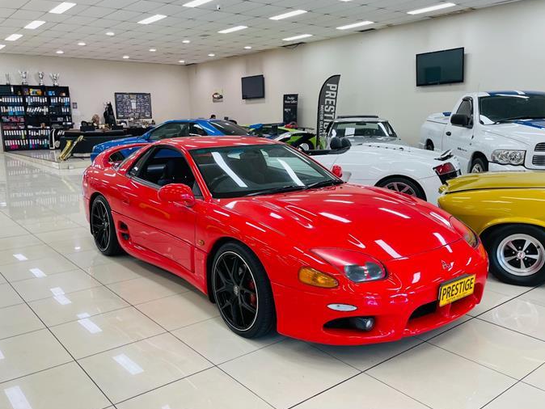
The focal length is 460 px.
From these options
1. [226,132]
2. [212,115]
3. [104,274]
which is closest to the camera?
[104,274]

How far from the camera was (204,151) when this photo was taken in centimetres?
337

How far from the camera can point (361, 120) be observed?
27.7 ft

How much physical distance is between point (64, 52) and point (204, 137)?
1671 centimetres

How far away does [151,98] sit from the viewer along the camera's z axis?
880 inches

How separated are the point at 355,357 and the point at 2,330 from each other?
220cm

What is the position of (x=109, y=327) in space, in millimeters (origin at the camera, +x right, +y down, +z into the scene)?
(-1025, 777, 2930)

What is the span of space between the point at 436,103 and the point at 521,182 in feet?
31.9

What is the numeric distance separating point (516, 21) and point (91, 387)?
11685 millimetres

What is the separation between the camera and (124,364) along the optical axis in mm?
2477

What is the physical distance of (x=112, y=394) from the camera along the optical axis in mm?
2212

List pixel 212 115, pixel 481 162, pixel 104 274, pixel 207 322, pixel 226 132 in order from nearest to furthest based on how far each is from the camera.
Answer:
pixel 207 322 < pixel 104 274 < pixel 481 162 < pixel 226 132 < pixel 212 115

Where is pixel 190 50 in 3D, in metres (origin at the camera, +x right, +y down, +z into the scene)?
(-3.11, -5.85, 17.74)

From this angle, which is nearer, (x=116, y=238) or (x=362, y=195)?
(x=362, y=195)

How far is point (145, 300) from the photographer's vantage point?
335 cm

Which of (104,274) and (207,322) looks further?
(104,274)

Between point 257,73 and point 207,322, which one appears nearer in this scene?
point 207,322

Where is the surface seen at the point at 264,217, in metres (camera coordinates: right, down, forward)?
(-0.04, 0.07, 2.62)

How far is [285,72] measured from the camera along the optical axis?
17392 millimetres

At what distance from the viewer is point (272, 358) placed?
2497mm

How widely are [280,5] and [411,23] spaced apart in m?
4.31

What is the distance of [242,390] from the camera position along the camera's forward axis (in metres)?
2.21

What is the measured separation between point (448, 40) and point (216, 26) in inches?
247
